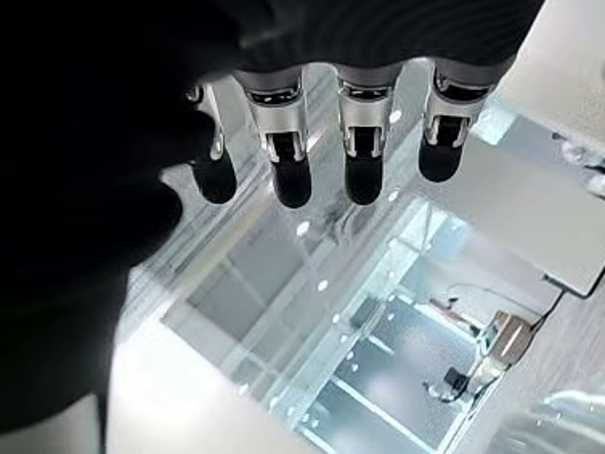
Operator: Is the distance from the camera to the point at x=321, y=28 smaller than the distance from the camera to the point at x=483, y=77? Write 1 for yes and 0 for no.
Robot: 1
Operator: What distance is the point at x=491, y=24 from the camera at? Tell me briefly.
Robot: About 7.7 cm from the camera.
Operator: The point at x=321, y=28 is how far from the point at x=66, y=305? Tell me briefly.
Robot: roughly 5.2 cm
